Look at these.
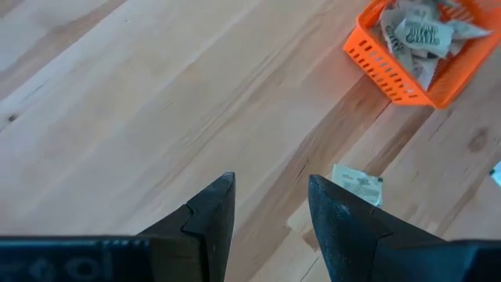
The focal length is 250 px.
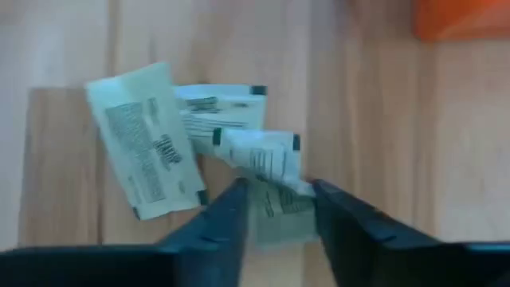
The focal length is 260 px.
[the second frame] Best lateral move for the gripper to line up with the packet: left.
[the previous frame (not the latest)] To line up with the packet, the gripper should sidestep right.
